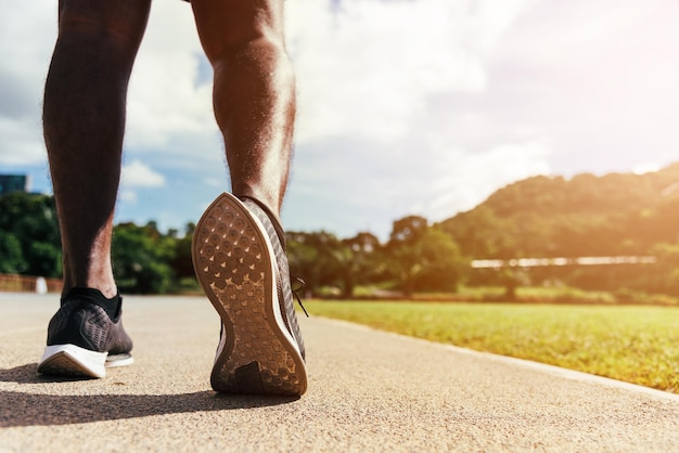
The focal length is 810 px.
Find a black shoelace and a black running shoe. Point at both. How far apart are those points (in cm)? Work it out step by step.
Black shoelace: pixel (296, 289), depth: about 113.5 cm
Black running shoe: pixel (250, 299), depth: about 96.6 cm
Offset in the image plane: about 4.7 cm
Depth offset = 113.5 - 96.6 = 16.9 cm
Straight-line distance = sqrt(offset in the image plane^2 + depth offset^2) = sqrt(4.7^2 + 16.9^2) = 17.5 cm
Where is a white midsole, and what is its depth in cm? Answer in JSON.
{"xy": [79, 358], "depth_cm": 107.5}
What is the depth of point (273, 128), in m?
1.092
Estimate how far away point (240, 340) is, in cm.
98.1
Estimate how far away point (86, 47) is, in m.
1.158
